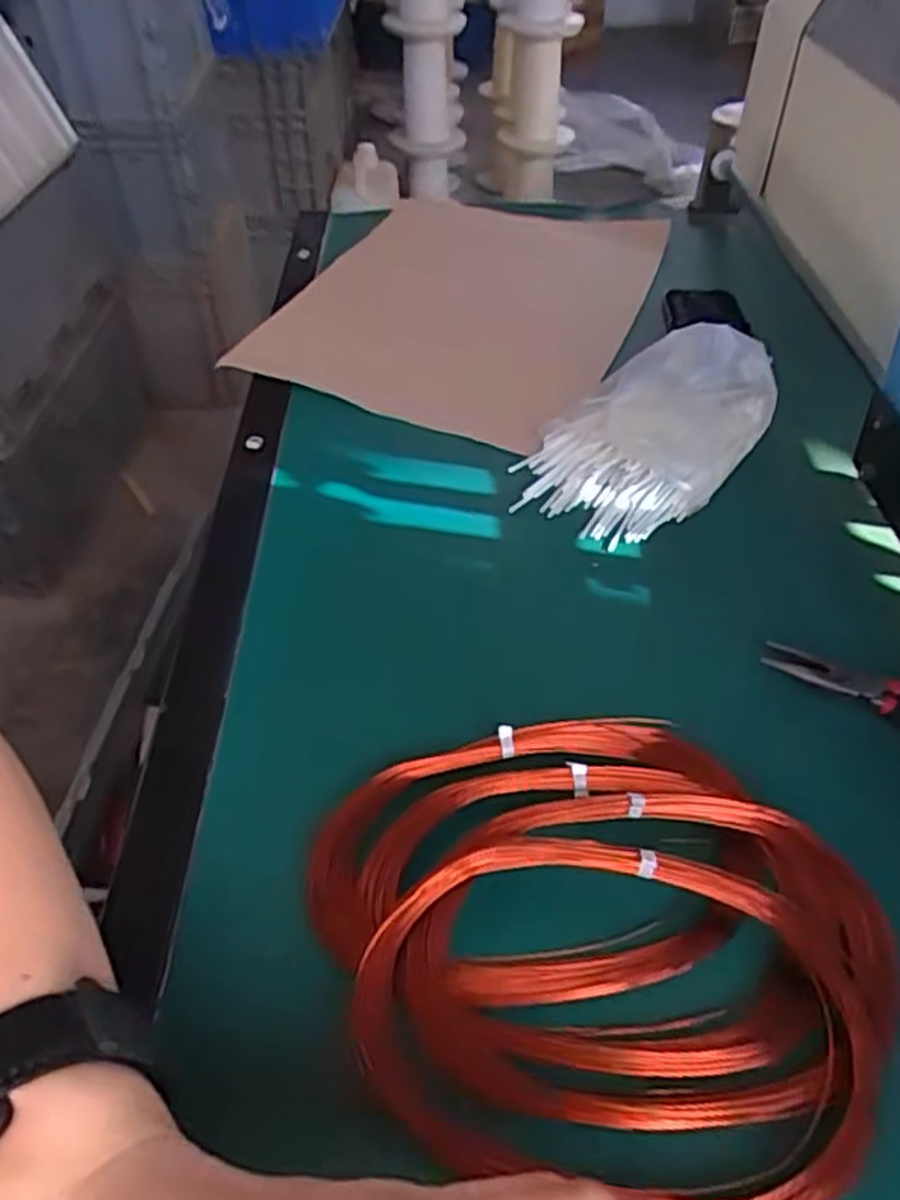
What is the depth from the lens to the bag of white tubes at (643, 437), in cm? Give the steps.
Edges: (510, 512), (734, 327)
Actual span parallel to the image plane ≈ 17.2 cm
Span in the image = √((734 - 510)² + (512 - 327)²) = 291 px
Focal length ≈ 850 px
Depth = focal length × actual span / span in the image = 850 × 17.2 / 291 = 50.2 cm
